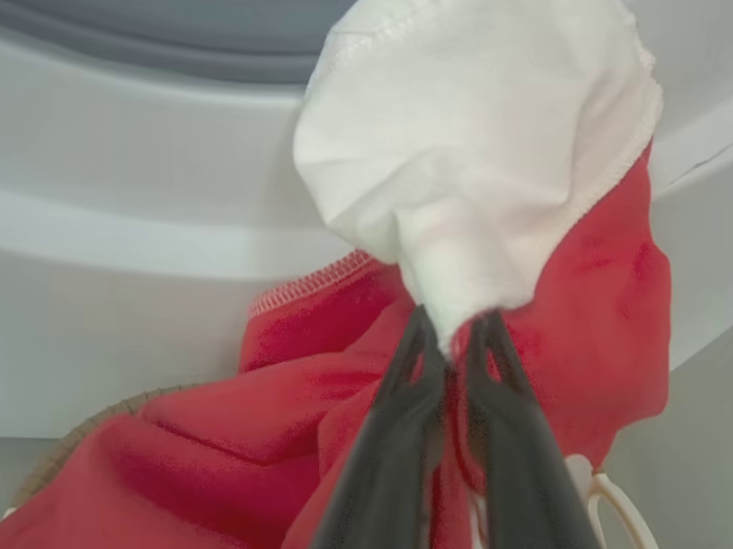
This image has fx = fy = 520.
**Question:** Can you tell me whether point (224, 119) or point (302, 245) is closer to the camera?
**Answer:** point (224, 119)

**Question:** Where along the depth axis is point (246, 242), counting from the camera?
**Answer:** about 21.8cm

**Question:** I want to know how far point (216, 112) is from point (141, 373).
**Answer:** about 16.3cm

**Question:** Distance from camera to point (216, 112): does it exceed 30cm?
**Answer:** nope

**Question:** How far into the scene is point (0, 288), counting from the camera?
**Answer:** about 22.4cm

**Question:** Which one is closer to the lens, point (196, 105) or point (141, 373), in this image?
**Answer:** point (196, 105)

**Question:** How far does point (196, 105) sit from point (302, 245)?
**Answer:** about 7.0cm

